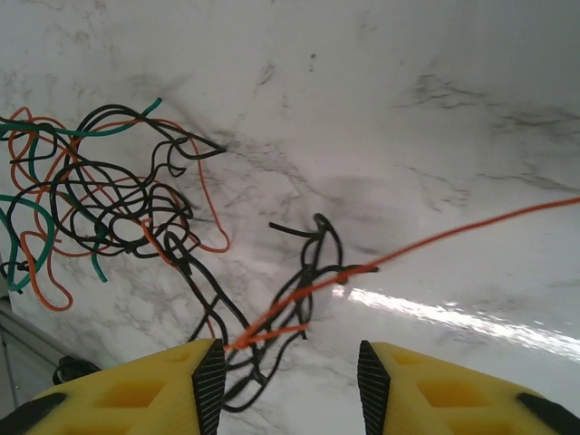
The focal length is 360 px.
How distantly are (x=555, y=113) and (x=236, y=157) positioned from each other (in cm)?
15.7

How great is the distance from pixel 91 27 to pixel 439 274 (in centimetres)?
30.1

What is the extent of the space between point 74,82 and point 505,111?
0.322m

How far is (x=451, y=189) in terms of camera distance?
154 millimetres

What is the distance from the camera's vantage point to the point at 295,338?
0.721 feet

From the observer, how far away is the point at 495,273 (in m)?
0.151

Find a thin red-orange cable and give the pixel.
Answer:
(435, 237)

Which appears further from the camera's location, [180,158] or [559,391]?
[180,158]

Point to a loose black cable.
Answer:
[319,263]

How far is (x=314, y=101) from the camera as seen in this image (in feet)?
0.596

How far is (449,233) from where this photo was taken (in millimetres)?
158

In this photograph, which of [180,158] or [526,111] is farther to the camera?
[180,158]

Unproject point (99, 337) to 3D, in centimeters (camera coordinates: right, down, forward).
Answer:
(-19.9, 12.2, 37.0)

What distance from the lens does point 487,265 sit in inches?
5.98

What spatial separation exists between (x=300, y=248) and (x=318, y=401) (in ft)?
0.319

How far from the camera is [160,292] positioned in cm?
29.1

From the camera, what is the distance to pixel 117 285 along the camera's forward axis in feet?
1.077

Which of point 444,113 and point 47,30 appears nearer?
point 444,113

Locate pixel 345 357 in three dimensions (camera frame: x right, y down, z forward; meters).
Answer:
(0.031, 0.078, 0.202)
